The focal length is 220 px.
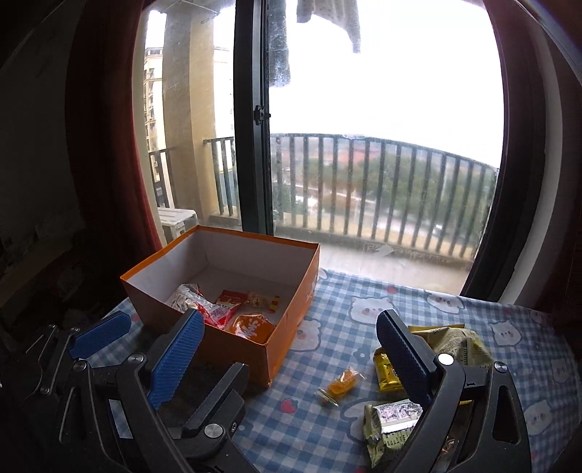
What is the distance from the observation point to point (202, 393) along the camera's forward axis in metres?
0.258

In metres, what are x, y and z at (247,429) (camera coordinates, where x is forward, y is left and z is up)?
(0.217, 0.055, -0.234)

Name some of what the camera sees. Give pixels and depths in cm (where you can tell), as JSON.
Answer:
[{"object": "crumpled yellow bag", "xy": [462, 342], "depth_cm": 22.8}, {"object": "orange box", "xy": [280, 342]}, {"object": "small orange candy", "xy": [340, 386], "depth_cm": 26.0}, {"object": "green-white packet", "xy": [393, 418], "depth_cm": 18.6}, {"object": "table", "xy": [509, 364]}, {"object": "yellow packet", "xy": [387, 371]}]

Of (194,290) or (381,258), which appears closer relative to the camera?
(194,290)

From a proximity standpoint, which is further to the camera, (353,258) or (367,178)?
(353,258)

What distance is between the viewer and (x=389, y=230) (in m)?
0.638

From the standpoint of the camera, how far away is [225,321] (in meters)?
0.356

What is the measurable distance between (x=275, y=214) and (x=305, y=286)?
1.548 ft

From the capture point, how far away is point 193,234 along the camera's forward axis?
481 mm

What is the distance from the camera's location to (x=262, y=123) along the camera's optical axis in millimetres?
589

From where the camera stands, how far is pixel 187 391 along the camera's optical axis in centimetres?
25.8

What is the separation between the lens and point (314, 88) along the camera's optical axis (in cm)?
50.7

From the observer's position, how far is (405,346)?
77mm

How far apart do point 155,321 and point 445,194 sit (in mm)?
748

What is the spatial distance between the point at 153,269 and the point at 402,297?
51.4 cm

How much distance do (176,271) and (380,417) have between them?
45.3 centimetres

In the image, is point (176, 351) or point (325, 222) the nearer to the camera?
point (176, 351)

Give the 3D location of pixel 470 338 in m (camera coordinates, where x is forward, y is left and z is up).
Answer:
(0.233, -0.269, -0.133)
